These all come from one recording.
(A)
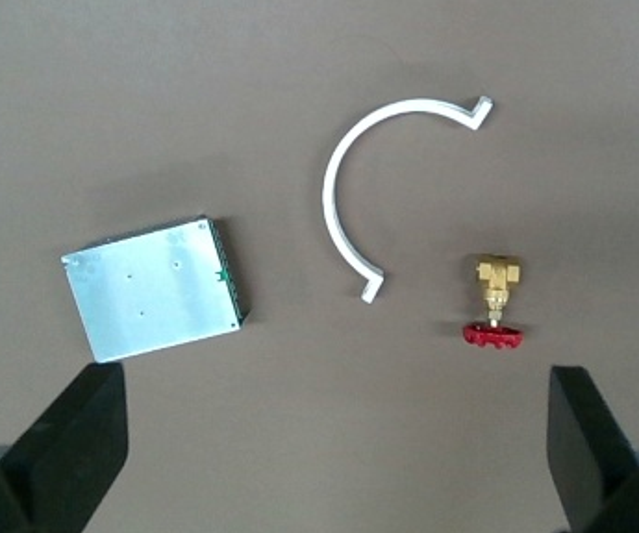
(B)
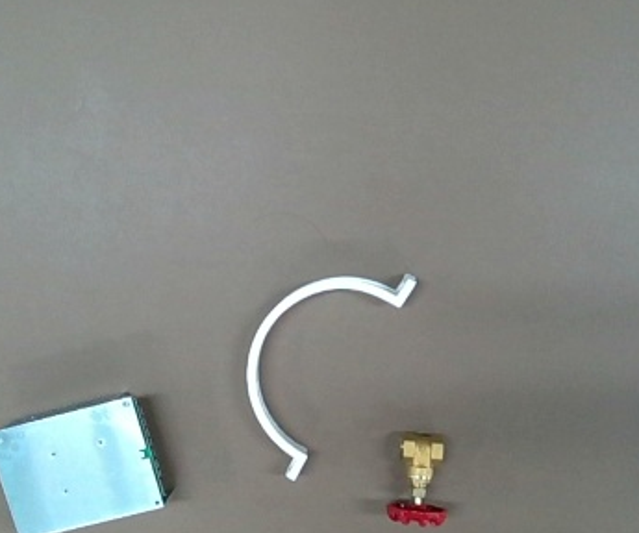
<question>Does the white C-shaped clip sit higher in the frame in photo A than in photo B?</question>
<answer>Yes</answer>
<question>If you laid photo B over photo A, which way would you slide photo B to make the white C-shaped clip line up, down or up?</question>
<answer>Up</answer>
